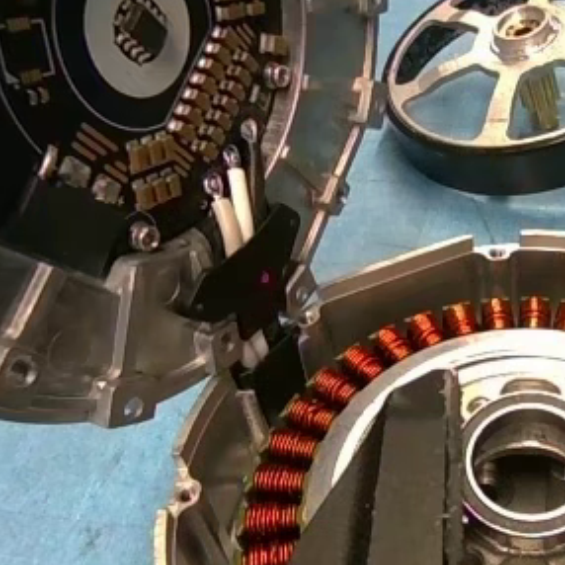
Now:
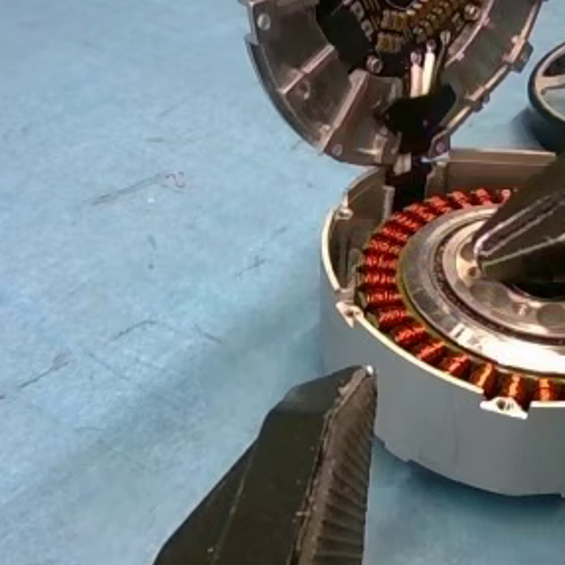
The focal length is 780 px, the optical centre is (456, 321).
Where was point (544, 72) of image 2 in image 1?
[396, 77]
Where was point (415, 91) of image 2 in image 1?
[232, 243]
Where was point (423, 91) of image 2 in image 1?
[245, 236]
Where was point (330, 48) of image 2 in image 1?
[46, 267]
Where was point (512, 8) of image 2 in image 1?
[338, 40]
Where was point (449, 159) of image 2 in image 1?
[320, 301]
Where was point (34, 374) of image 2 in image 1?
out of view
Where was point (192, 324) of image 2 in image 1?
out of view
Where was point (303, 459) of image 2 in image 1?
on the gripper
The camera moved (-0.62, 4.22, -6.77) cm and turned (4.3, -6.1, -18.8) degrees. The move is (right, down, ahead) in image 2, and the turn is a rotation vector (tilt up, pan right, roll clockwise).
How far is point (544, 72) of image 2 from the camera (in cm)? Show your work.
In image 1: (396, 77)
Lens distortion: small
Without the rotation = (396, 77) rotated by (-4.3, 6.1, 18.8) degrees = (549, 146)
Parallax in y = 146 - 72 = 74 px
Pixels from centre = 146 - 321 = -175 px
Depth = (focal length · move down - pixels from centre · move ahead) / parallax = (780 · 4.22 - (-175) · (-6.77)) / 74 = (3291.6 - 1184.75) / 74 = 2106.85 / 74 = 28.5 cm
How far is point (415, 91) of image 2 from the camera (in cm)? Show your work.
In image 1: (232, 243)
Lens distortion: small
Without the rotation = (232, 243) rotated by (-4.3, 6.1, 18.8) degrees = (346, 249)
Parallax in y = 249 - 91 = 158 px
Pixels from centre = 249 - 321 = -72 px
Depth = (focal length · move down - pixels from centre · move ahead) / parallax = (780 · 4.22 - (-72) · (-6.77)) / 158 = (3291.6 - 487.44) / 158 = 2804.16 / 158 = 17.7 cm
